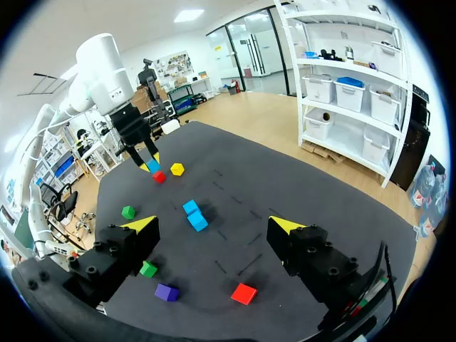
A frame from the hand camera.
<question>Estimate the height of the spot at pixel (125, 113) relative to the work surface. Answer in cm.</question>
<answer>It's 26.9 cm up.</answer>
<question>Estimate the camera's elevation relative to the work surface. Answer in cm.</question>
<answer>The camera is at 29.0 cm.</answer>
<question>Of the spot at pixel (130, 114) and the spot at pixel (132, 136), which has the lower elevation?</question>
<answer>The spot at pixel (132, 136) is lower.</answer>
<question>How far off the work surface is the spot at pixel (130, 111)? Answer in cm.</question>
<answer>It's 26.6 cm up.</answer>
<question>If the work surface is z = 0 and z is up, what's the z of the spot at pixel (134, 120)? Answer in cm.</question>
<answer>Its height is 24.3 cm.</answer>
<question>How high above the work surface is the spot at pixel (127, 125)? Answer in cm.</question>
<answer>It's 24.2 cm up.</answer>
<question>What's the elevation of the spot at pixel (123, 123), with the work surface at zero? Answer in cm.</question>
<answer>It's 25.0 cm up.</answer>
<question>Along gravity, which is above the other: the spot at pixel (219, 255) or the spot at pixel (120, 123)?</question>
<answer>The spot at pixel (120, 123) is higher.</answer>
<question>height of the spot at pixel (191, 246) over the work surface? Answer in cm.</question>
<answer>It's 0.0 cm up.</answer>
